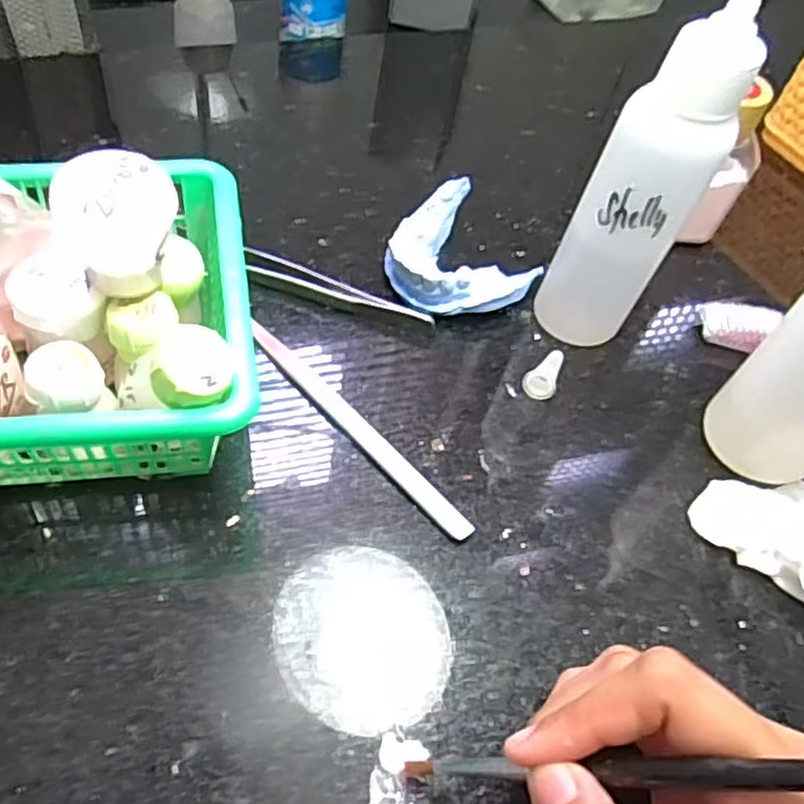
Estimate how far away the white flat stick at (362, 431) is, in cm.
28.6
